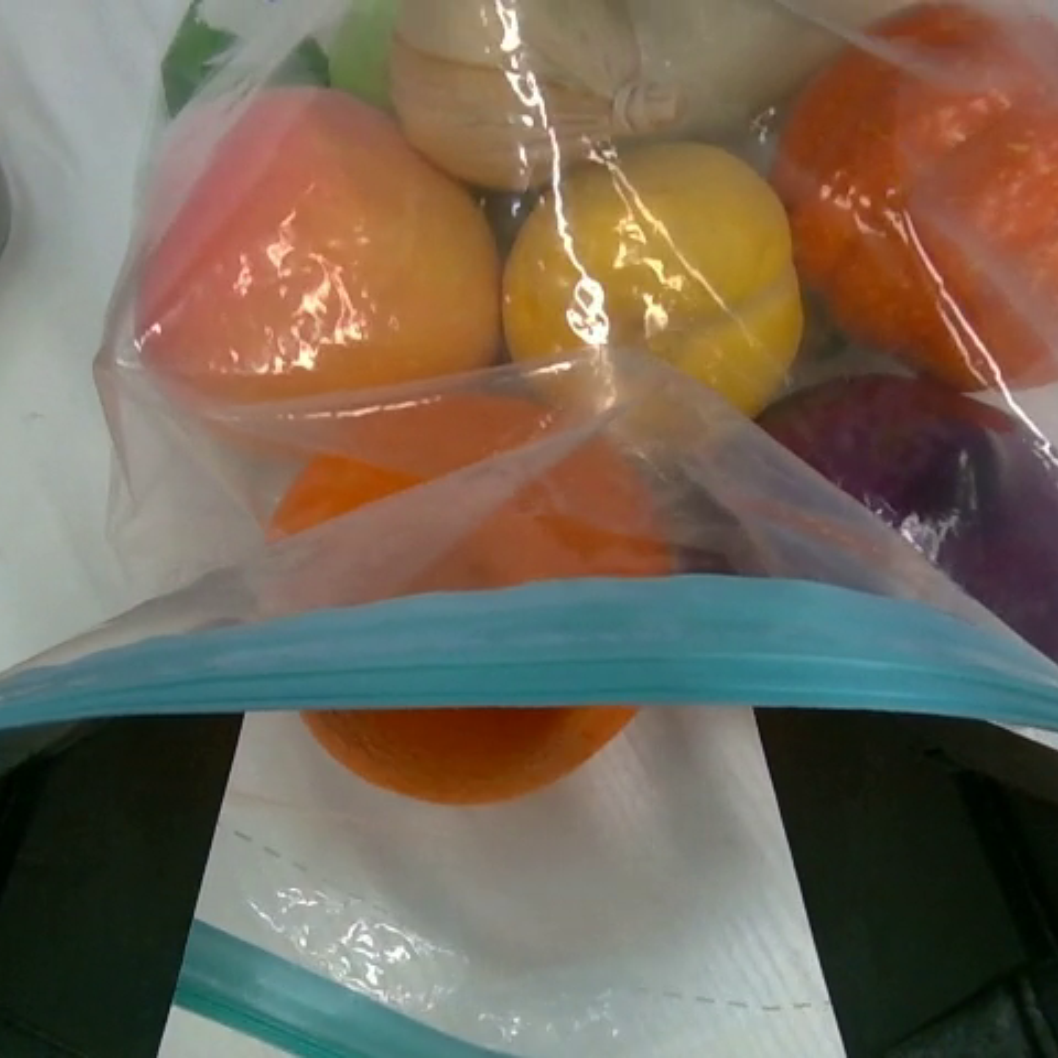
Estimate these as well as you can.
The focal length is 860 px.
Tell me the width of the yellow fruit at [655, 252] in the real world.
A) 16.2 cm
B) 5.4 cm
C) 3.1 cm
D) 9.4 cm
B
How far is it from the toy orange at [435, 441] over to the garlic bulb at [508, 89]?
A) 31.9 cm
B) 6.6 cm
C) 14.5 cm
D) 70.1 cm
B
